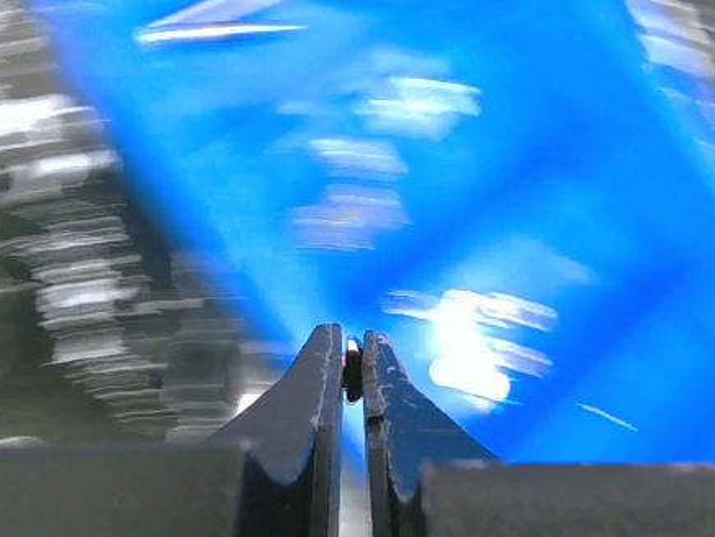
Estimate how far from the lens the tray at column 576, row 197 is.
13 inches
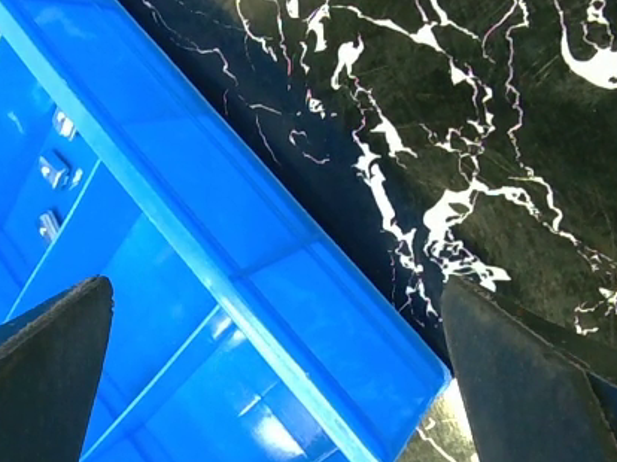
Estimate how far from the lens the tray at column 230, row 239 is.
9 inches
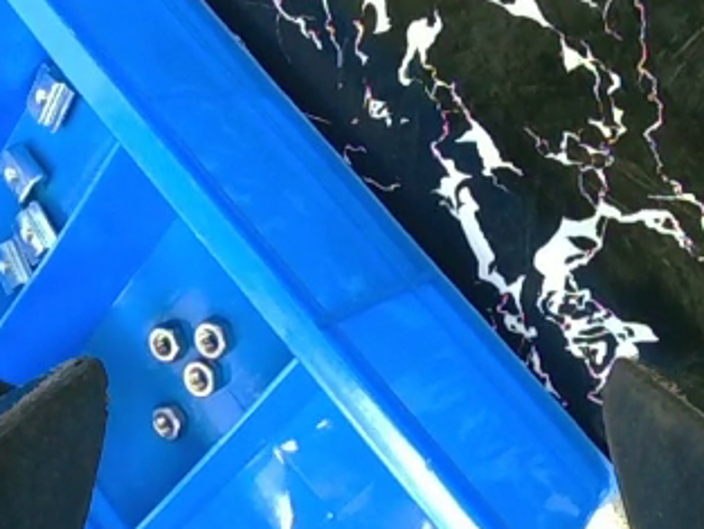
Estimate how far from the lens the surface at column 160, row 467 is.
14 inches
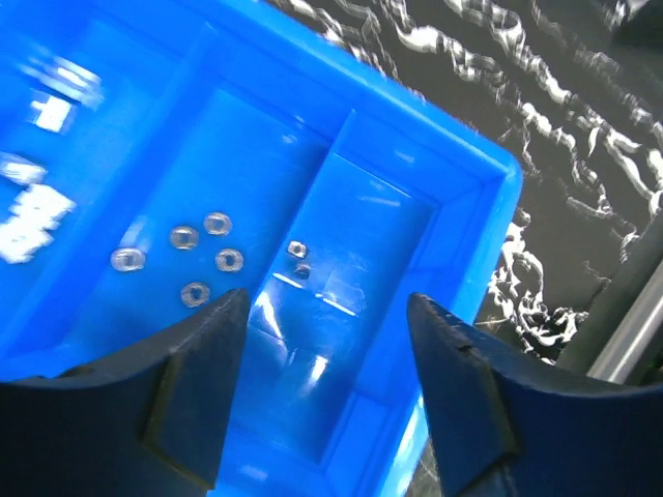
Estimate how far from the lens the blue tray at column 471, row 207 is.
9 inches
